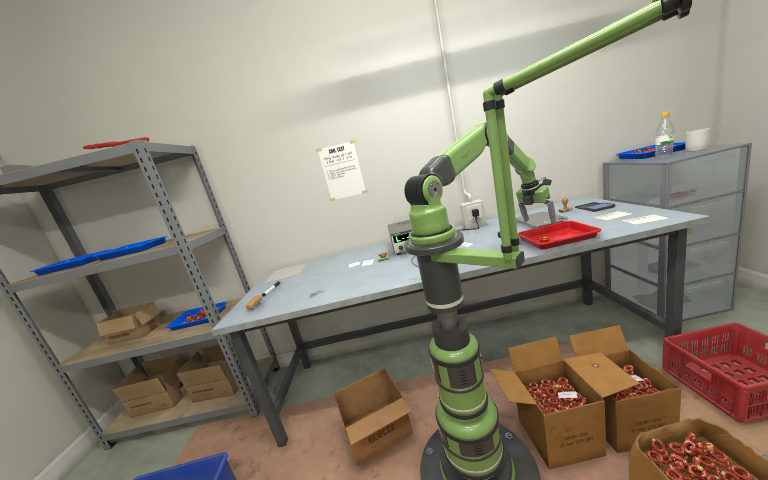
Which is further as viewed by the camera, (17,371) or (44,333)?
(44,333)

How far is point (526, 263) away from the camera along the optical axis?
3.641ft

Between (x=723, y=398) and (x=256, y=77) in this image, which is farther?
(x=256, y=77)

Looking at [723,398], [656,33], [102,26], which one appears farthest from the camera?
[656,33]

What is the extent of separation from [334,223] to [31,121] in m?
1.692

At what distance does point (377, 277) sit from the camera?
1.262m

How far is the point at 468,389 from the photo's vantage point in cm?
85.4

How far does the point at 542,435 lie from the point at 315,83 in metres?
1.872

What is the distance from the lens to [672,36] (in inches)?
60.47

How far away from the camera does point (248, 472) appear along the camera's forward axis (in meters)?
1.273

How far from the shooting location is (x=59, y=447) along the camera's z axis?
1519 mm

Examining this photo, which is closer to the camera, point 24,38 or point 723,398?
point 723,398

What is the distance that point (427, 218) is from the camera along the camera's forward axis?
2.431 ft

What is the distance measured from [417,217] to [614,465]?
1.131 metres

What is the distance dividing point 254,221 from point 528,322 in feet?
5.997

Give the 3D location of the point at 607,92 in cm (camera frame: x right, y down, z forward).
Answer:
(126.0, -83.2, 159.6)

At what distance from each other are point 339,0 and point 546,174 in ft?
4.854

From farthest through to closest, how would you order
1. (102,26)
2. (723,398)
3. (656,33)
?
1. (656,33)
2. (102,26)
3. (723,398)

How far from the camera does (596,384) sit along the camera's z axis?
39.47 inches

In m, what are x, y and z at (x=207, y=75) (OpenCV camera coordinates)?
(-0.934, -0.870, 1.498)

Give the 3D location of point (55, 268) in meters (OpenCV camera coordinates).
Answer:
(-1.617, 0.140, 1.394)

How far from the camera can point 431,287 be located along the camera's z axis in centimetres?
80.1

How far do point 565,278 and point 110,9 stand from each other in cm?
296.3
